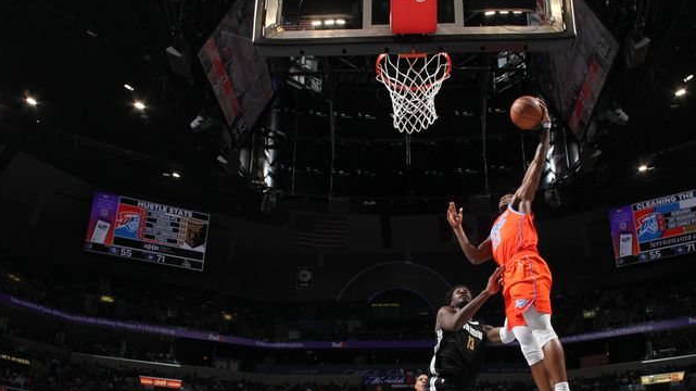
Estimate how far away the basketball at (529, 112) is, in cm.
517.6
